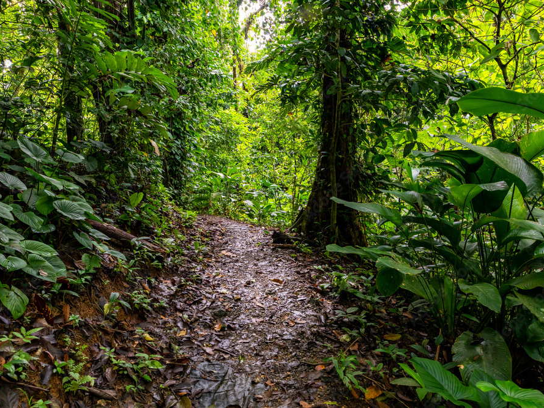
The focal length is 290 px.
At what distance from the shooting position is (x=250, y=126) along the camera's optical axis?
35.7 feet

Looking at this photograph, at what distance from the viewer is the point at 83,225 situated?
2.30 m

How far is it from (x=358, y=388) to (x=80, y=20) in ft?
11.7

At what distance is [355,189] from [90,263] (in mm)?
3443

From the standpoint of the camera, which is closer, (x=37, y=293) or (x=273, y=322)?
(x=37, y=293)

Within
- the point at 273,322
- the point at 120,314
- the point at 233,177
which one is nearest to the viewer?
the point at 120,314

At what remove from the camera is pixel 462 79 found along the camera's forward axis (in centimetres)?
316

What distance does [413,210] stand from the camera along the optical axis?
7.49 feet

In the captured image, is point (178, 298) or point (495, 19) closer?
point (178, 298)

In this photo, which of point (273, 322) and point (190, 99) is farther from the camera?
point (190, 99)

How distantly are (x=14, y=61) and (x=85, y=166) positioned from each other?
3.86 feet

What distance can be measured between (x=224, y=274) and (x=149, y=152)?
6.43 feet

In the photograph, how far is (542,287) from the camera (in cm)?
155

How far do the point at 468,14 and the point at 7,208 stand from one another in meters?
5.07

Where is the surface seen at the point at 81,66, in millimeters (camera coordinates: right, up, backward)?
(-1664, 1194, -2500)

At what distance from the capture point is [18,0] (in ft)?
7.34

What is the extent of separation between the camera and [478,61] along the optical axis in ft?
12.1

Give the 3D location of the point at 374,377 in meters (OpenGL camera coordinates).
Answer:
(0.68, -1.15, -1.92)

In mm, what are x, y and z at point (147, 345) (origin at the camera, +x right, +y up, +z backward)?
(-912, -1036, -2108)

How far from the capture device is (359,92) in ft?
10.1

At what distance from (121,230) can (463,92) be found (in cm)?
384

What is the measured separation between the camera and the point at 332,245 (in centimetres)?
201

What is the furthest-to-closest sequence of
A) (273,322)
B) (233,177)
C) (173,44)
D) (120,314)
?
(233,177) > (173,44) > (273,322) > (120,314)
